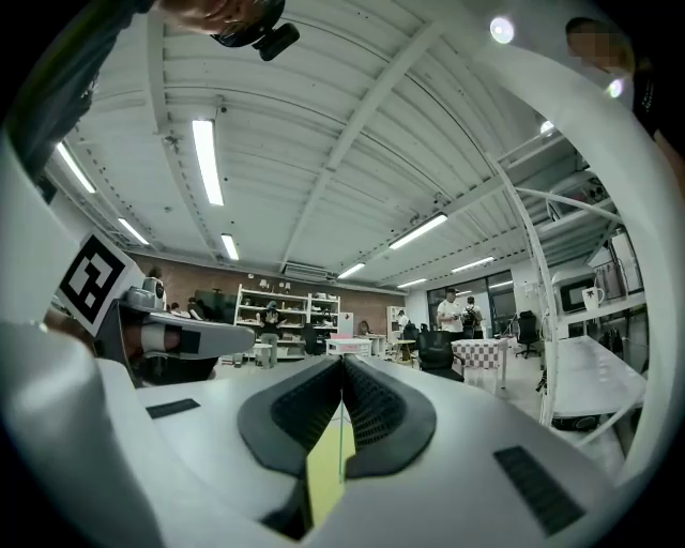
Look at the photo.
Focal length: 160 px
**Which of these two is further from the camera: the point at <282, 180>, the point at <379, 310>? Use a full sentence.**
Of the two, the point at <282, 180> and the point at <379, 310>, the farther is the point at <379, 310>.

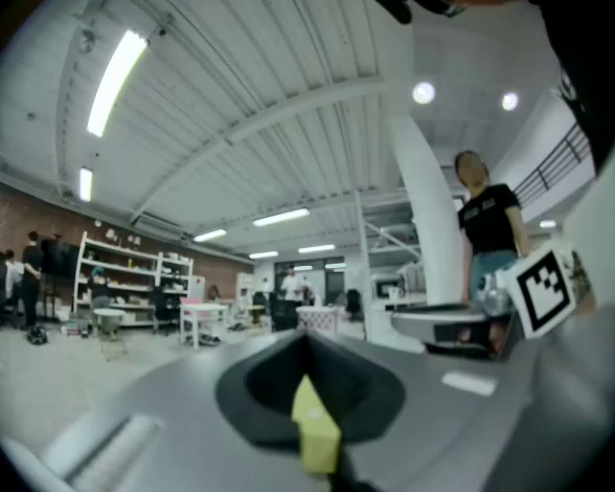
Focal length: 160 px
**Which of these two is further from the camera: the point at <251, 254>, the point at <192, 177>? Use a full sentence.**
Of the two, the point at <251, 254> and the point at <192, 177>, the farther is the point at <251, 254>.

